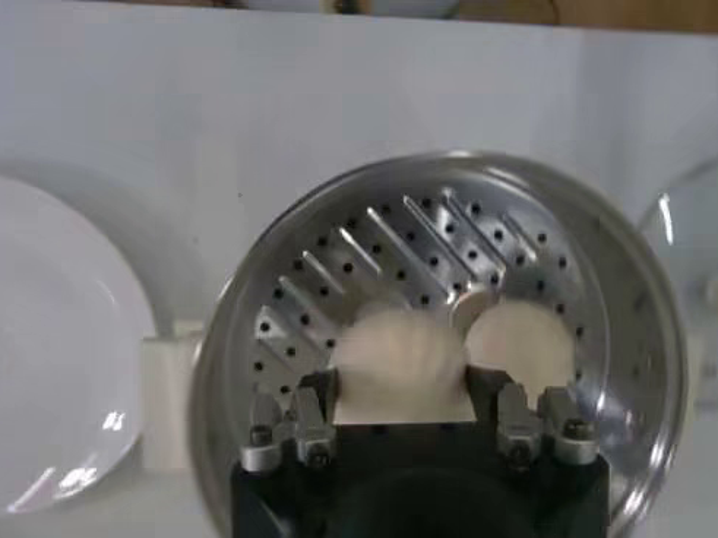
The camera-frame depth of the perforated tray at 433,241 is 32.9 centimetres.
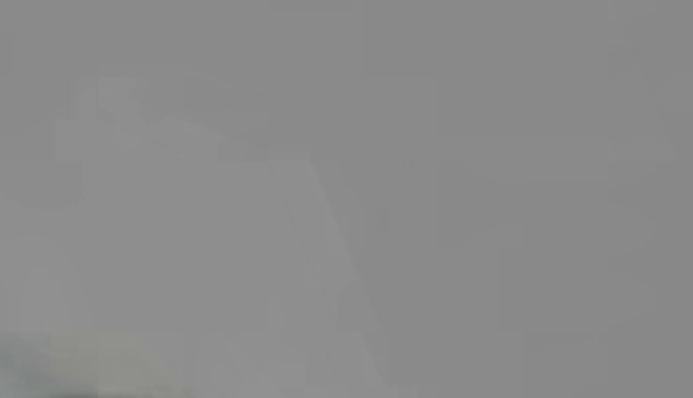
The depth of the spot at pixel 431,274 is 39.2 centimetres.
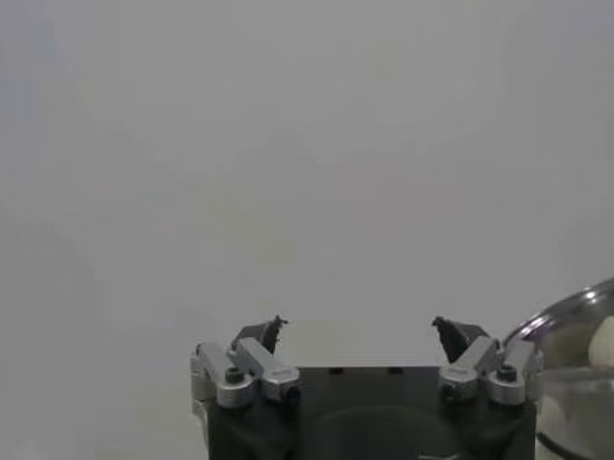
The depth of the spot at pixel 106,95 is 68.0 centimetres.
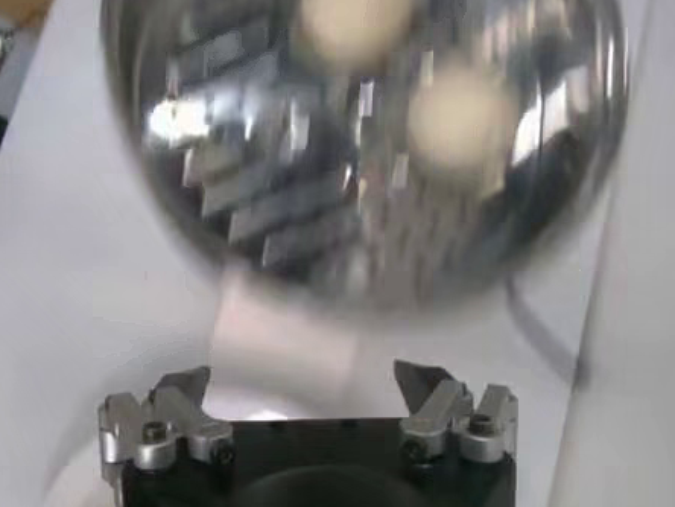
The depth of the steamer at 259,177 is 32.7 centimetres.
